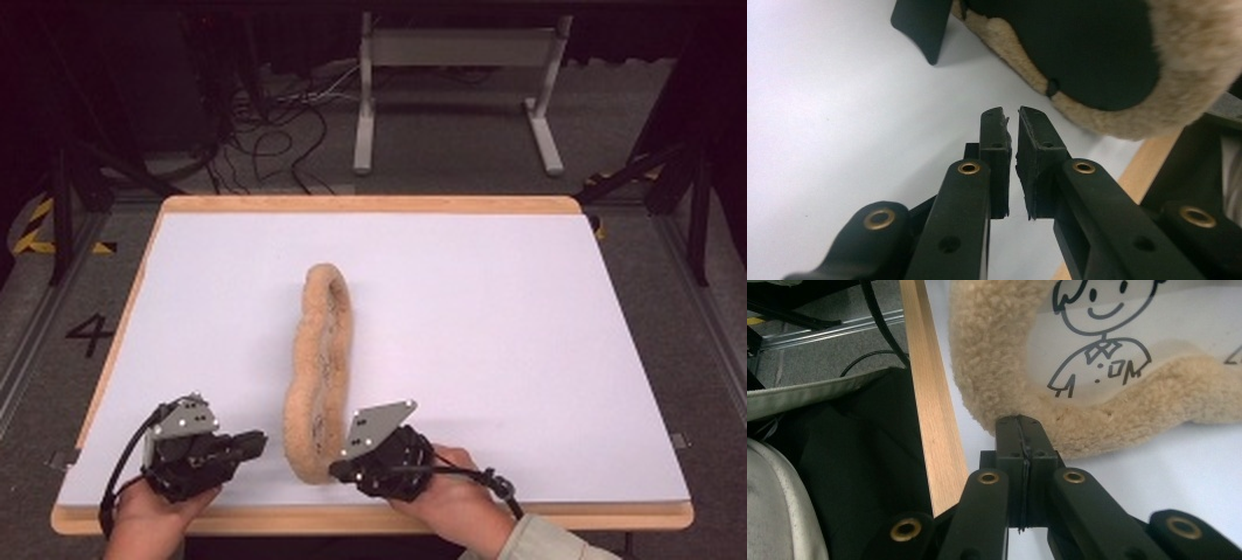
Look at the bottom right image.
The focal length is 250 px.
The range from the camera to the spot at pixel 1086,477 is seventy-one millimetres.
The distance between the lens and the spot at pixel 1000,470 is seventy-six millimetres.
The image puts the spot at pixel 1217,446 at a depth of one hundred forty-six millimetres.
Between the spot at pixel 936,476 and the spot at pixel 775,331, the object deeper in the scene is the spot at pixel 775,331.
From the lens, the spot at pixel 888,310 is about one thousand seventy-two millimetres away.
